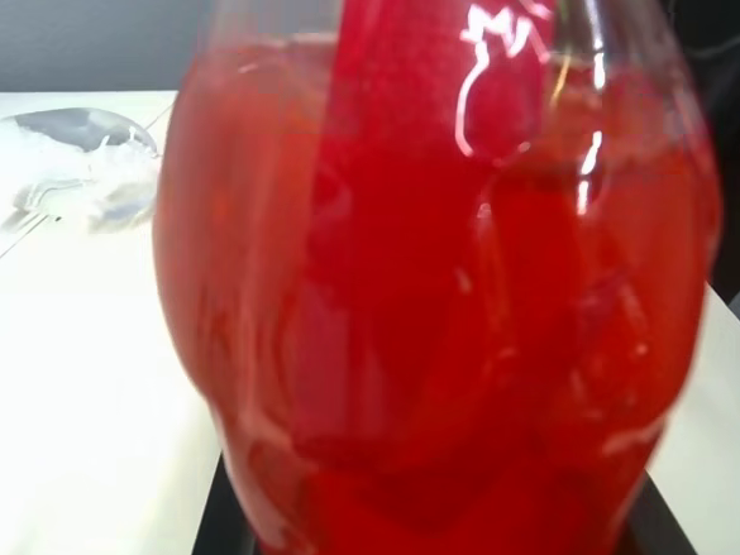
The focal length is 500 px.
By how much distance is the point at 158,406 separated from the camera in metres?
0.201

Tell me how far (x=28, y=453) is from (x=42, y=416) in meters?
0.017

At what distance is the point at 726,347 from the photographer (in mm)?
227

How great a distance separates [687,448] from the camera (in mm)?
188

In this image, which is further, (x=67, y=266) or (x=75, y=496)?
(x=67, y=266)

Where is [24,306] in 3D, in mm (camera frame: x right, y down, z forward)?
(-179, 15, 251)

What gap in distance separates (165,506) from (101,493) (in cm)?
2.4

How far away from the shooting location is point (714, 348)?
0.739ft

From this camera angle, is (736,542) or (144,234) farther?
(144,234)

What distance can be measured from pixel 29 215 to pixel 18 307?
73 millimetres

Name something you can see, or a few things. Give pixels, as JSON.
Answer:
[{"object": "wine glass", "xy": [86, 168]}, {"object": "drink", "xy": [437, 288]}]

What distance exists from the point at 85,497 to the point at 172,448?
1.26 inches

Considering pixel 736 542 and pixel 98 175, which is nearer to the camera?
pixel 736 542

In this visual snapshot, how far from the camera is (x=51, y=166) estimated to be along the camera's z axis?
0.279 m

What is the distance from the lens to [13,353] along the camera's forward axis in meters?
0.224

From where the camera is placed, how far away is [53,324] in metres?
0.240

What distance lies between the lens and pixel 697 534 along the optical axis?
0.163m

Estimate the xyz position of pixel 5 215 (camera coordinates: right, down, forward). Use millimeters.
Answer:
(-227, -39, 301)
